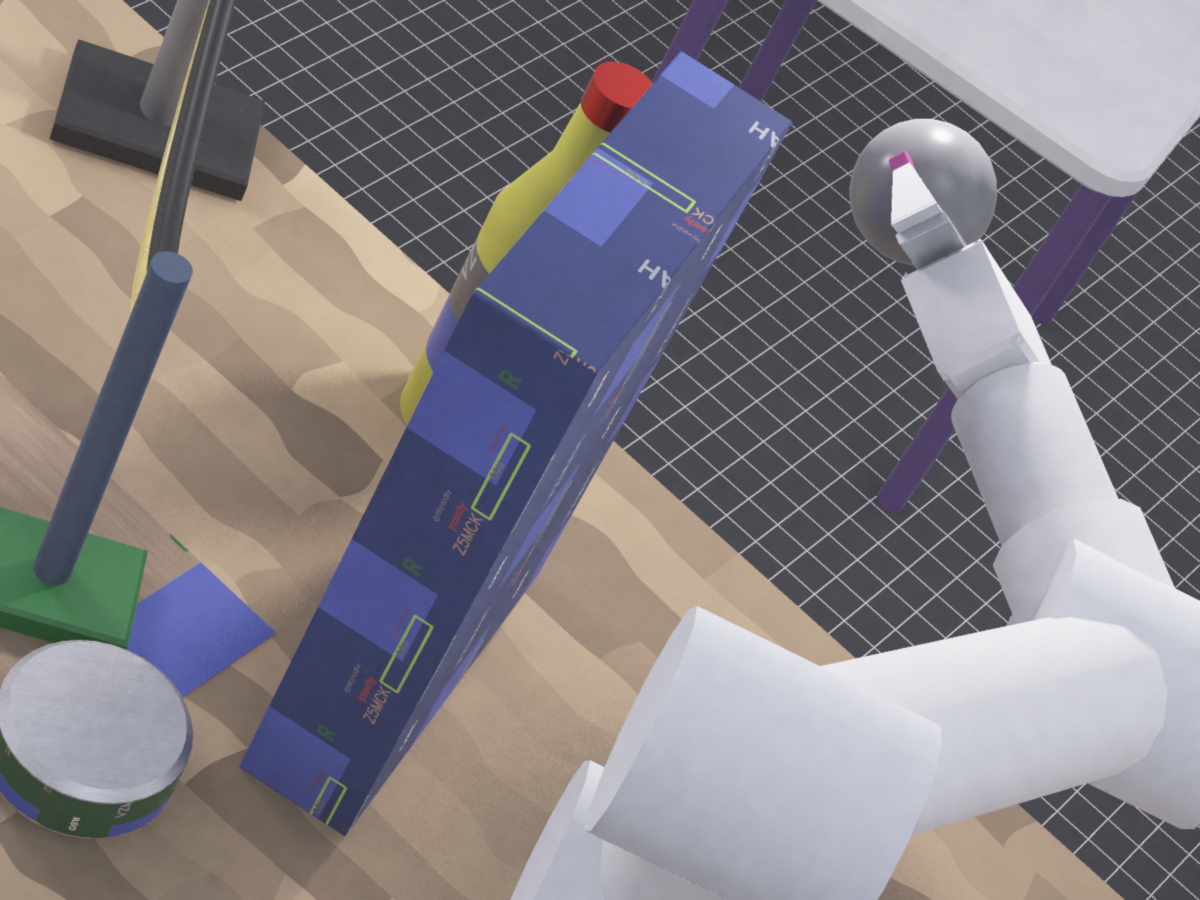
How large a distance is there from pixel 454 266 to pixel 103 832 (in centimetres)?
173.3

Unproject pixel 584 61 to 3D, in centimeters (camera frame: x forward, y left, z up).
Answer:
(334.1, 1.6, 40.3)

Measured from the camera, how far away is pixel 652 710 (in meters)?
1.094

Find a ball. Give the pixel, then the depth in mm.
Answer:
[939,171], 1430 mm

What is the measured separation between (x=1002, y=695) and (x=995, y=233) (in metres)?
2.256

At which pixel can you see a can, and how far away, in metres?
(90,739), 1.356 metres

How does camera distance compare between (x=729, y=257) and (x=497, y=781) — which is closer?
(x=497, y=781)

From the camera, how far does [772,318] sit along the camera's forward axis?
318.0cm

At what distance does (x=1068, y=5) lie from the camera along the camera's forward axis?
2889 mm

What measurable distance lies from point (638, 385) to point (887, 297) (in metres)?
1.860

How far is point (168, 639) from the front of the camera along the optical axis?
4.766ft

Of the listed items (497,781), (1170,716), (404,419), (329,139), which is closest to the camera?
(1170,716)

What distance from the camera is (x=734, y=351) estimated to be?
10.258 feet

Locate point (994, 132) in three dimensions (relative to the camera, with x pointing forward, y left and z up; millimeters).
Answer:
(3527, -432, 348)

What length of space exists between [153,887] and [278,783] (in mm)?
81

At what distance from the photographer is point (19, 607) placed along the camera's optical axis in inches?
55.67

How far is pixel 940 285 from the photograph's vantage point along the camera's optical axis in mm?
1395

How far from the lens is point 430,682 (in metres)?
1.345

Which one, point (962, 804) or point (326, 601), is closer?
point (962, 804)
